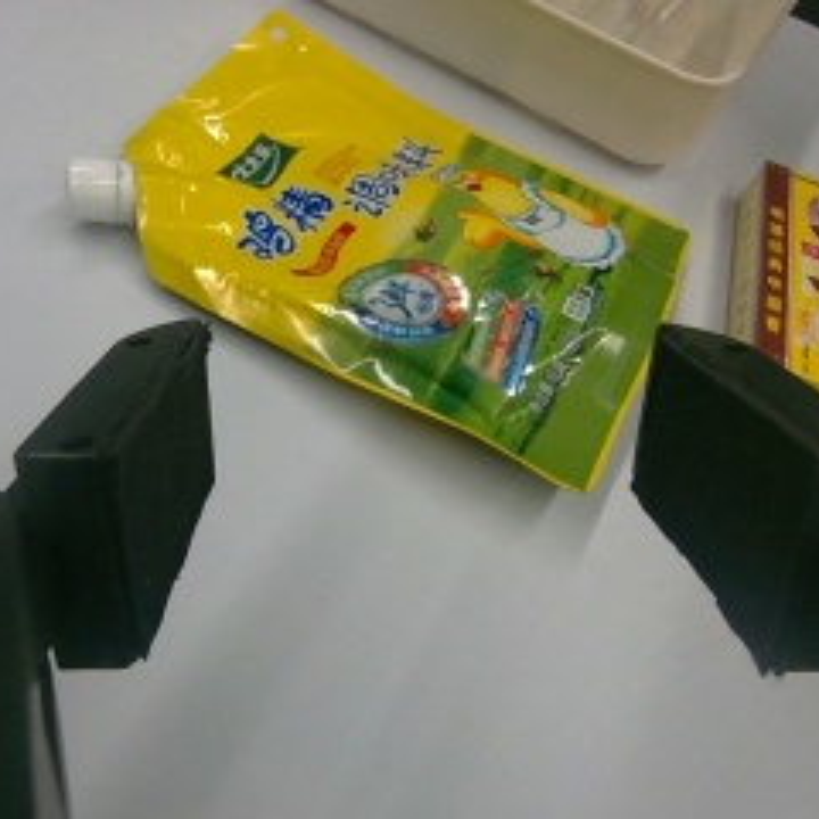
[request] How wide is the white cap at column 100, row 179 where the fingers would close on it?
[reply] A grasp on the white cap at column 100, row 179 requires a jaw opening of about 20 mm.
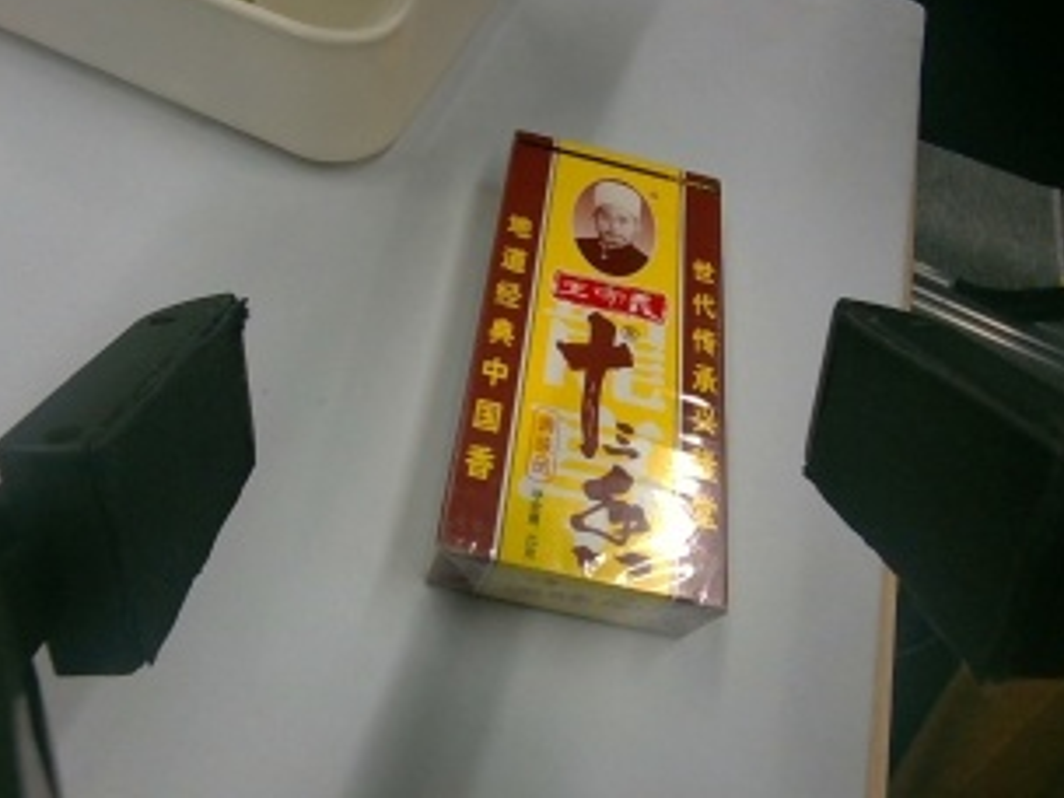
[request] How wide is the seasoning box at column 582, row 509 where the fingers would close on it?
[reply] A grasp on the seasoning box at column 582, row 509 requires a jaw opening of about 56 mm.
